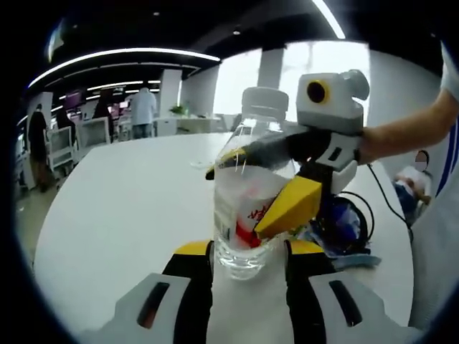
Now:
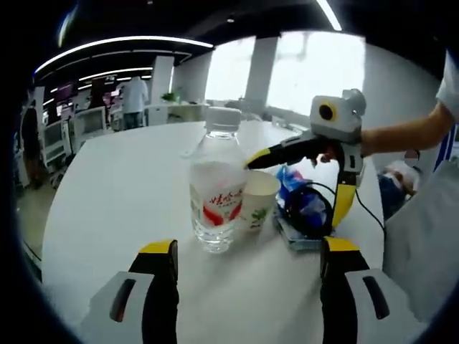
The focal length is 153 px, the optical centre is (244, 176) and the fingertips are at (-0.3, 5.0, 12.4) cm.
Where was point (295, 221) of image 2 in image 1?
[330, 235]
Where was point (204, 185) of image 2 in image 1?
[237, 194]
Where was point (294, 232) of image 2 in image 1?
[330, 248]
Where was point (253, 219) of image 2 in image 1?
[288, 236]
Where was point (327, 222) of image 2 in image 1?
[361, 235]
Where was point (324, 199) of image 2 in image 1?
[357, 210]
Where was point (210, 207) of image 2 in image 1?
[246, 223]
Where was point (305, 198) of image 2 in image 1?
[337, 209]
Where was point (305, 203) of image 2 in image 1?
[338, 215]
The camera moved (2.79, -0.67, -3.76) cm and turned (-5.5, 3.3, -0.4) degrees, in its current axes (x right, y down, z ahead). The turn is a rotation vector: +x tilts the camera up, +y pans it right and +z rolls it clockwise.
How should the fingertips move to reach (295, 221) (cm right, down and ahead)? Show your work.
In image 1: (330, 235)
Lens distortion: too large to triangulate
Estimated depth: about 23.5 cm
Right of the camera: about 8.5 cm
Down from the camera: about 7.4 cm
Offset = (right, down, depth) - fingertips = (8.5, 7.4, 23.5) - (-0.3, 5.0, 12.4) = (8.8, 2.4, 11.1) cm
Would the fingertips close on that exact spot? no
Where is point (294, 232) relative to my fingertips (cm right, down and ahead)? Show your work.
In image 1: (330, 248)
Lens distortion: too large to triangulate
Estimated depth: about 22.5 cm
Right of the camera: about 8.1 cm
Down from the camera: about 9.0 cm
Offset = (right, down, depth) - fingertips = (8.1, 9.0, 22.5) - (-0.3, 5.0, 12.4) = (8.4, 4.0, 10.1) cm
Would the fingertips close on that exact spot? no
